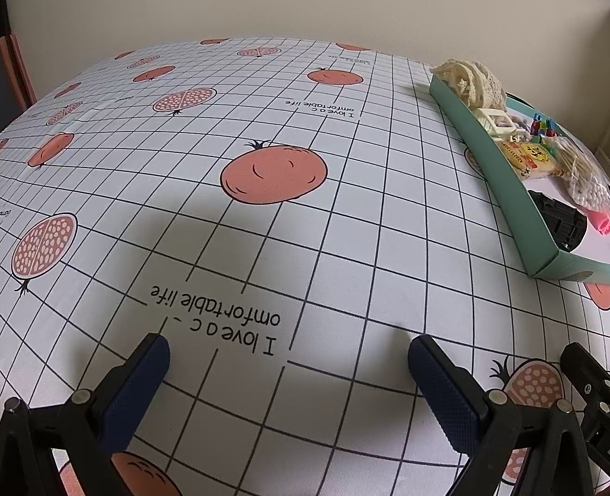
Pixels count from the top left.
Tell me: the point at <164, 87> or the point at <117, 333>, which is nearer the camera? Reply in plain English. The point at <117, 333> is closest.
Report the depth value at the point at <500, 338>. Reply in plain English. Somewhere near 11.7 centimeters.
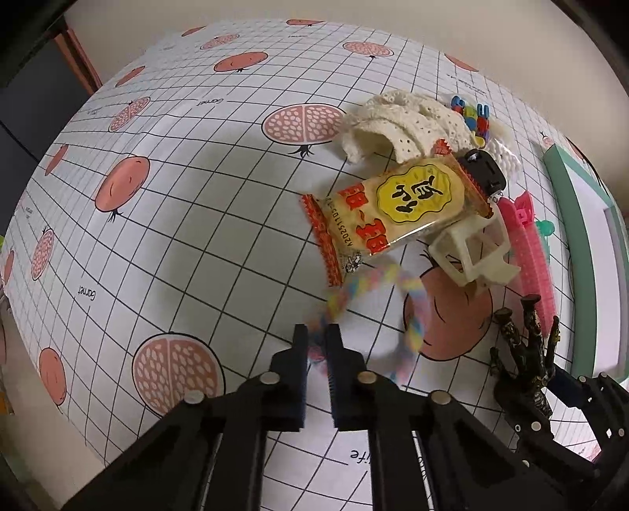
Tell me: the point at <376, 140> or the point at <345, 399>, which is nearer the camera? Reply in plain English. The point at <345, 399> is closest.
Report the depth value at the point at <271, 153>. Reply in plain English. Somewhere near 16.4 centimeters.
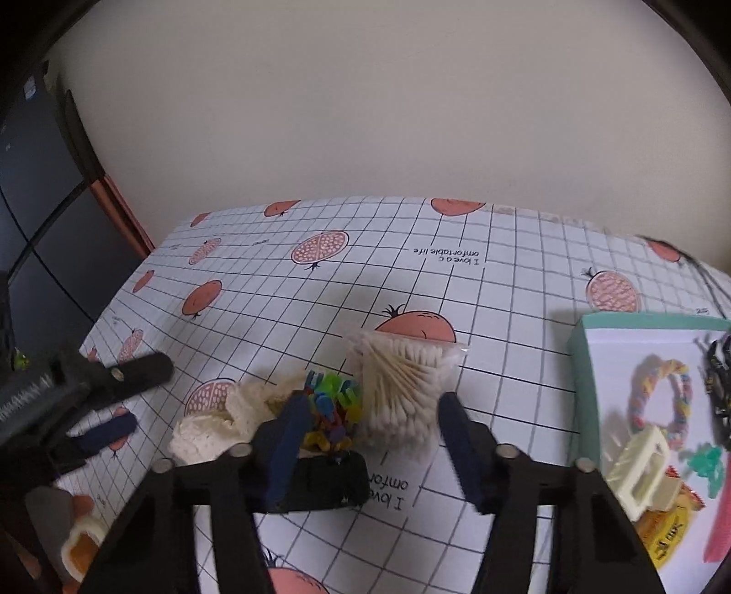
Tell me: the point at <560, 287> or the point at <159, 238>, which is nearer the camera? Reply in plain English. The point at <560, 287> is closest.
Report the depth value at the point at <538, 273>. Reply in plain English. Somewhere near 22.3 centimeters.
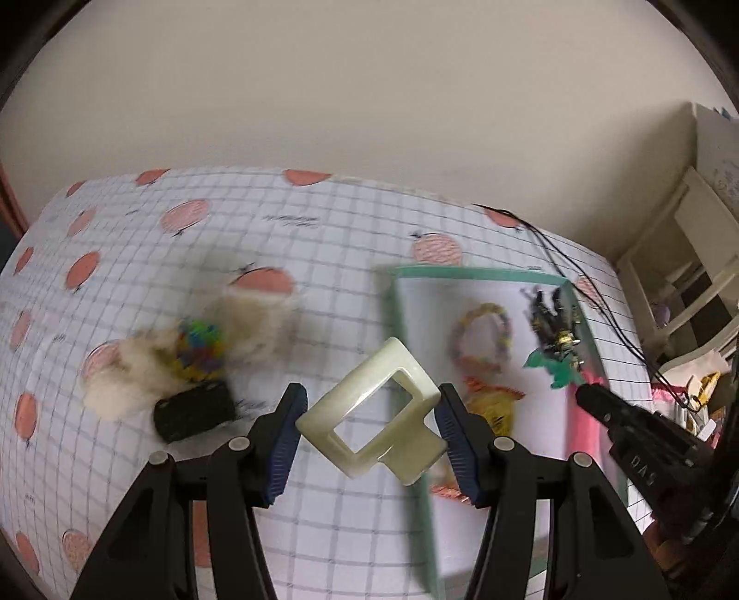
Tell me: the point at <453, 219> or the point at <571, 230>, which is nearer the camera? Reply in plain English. The point at <453, 219> is closest.
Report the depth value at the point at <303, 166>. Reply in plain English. Somewhere near 39.8 centimeters.
